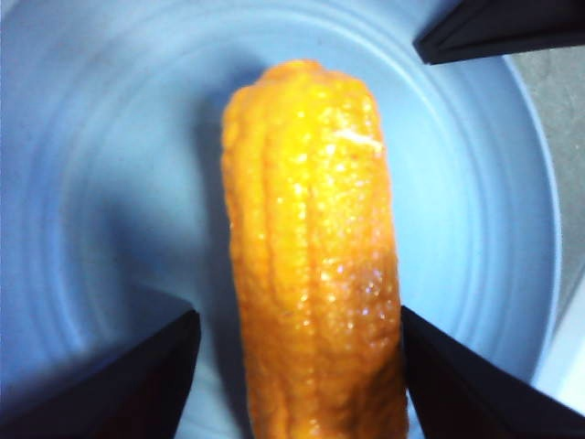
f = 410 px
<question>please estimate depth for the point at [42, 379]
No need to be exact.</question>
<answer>11 centimetres</answer>
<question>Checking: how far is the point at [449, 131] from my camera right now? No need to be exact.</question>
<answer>18 centimetres</answer>
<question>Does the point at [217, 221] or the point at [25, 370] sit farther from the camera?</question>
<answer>the point at [217, 221]</answer>
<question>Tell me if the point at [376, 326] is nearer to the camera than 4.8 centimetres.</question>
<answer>no</answer>
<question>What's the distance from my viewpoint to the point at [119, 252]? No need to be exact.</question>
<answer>12 centimetres</answer>
